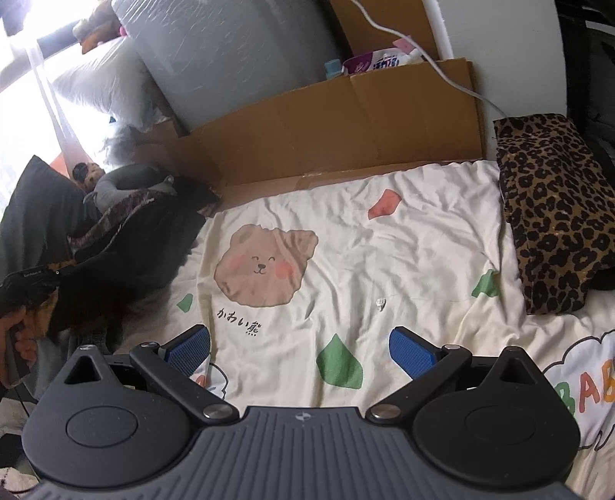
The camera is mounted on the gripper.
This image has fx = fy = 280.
How far is the surface at x=223, y=84 from me, looking through this camera? In centimeters, please. Tell me briefly.
It's roughly 64.2 centimetres from the lens.
Would you say the surface at x=480, y=280 lies more than 60 centimetres from where the camera is? True or false?
False.
Which is closer to where the photo was taken from, the surface at x=348, y=209 or the surface at x=89, y=185? Tell me briefly.
The surface at x=348, y=209, I think.
Depth of the surface at x=72, y=220 from the viewer? In centimeters, please. Tell me briefly.
It's 67.0 centimetres away.
Is the surface at x=547, y=302 nearer the camera than the surface at x=258, y=472 is? True or false?
False.
